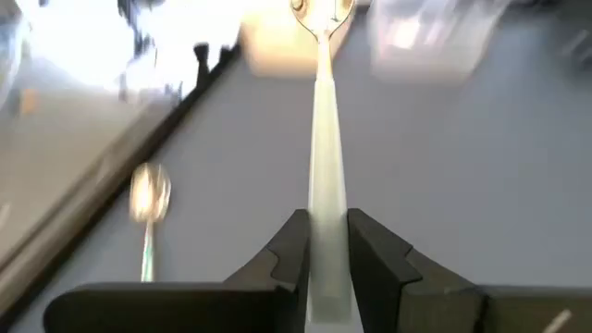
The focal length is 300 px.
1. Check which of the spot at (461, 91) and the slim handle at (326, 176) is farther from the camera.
The farther one is the spot at (461, 91).
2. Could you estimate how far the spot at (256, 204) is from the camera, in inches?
10.9 in.
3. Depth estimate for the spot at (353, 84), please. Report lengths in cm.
39.1 cm from the camera.
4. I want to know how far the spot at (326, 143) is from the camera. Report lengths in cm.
It's roughly 10.7 cm from the lens.
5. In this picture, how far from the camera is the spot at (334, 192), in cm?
Its depth is about 10.1 cm.
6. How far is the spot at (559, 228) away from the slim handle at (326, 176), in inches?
~8.9 in
